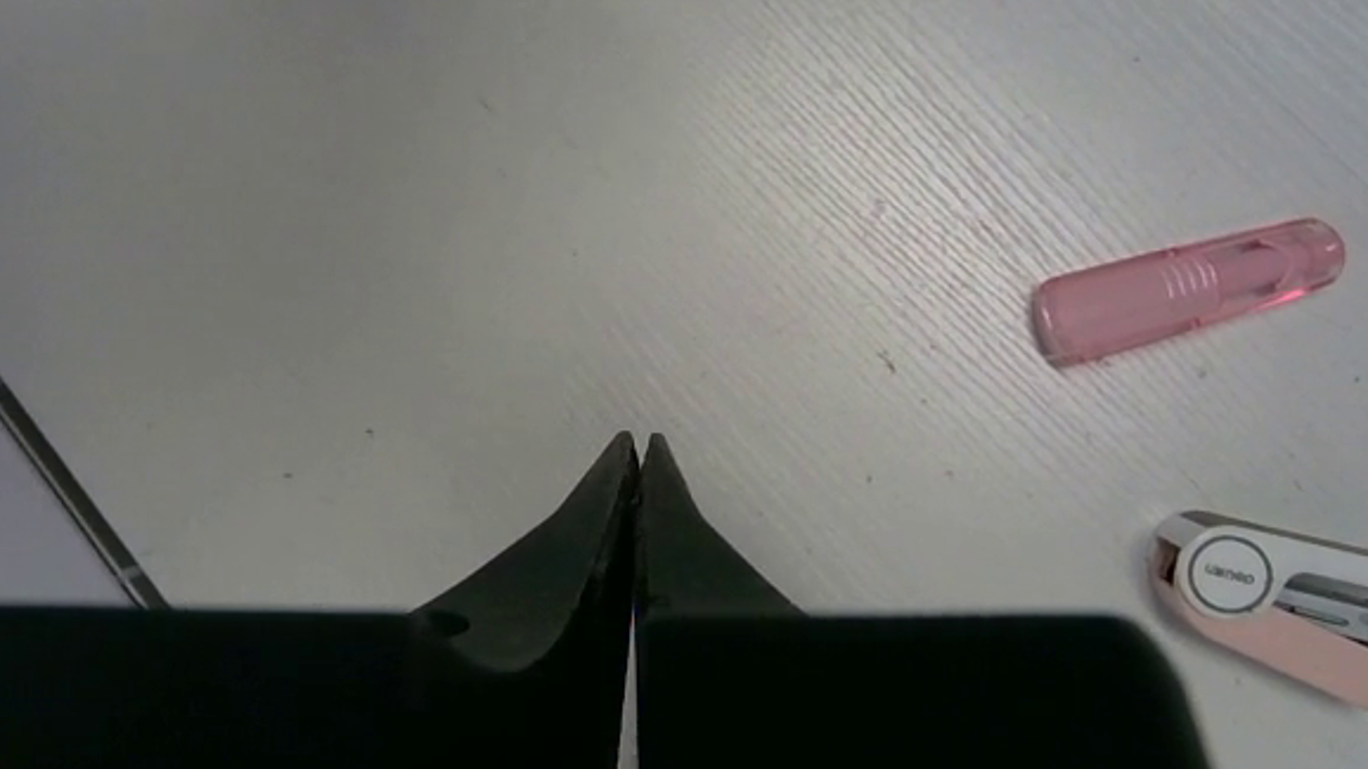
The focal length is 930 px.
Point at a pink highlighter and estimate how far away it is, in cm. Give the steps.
Location: (1111, 308)
Edges: (1035, 328), (1342, 248)
Apparent span = sqrt((1342 - 1035)^2 + (328 - 248)^2) = 317 px
True span: about 8.7 cm
Distance from the camera = focal length * true span / apparent span = 930 * 8.7 / 317 = 25.5 cm
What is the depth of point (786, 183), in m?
0.30
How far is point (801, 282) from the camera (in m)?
0.30
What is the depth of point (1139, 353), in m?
0.28
